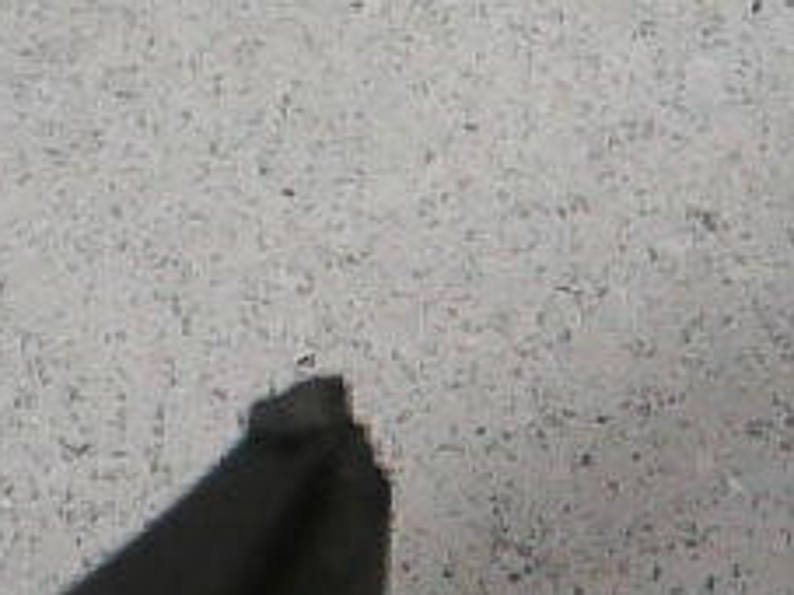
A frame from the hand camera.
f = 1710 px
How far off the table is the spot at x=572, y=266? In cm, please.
Roughly 0.0 cm.
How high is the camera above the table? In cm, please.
Roughly 34.8 cm.
